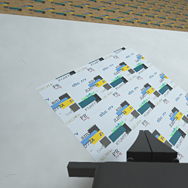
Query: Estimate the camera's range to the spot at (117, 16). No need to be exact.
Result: 190 cm
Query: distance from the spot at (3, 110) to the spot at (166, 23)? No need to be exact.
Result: 248 cm
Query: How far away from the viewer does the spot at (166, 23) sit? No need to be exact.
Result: 205 cm
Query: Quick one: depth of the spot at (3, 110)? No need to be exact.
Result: 20 cm
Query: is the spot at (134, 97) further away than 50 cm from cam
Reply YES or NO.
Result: NO
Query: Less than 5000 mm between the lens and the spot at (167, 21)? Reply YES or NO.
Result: YES
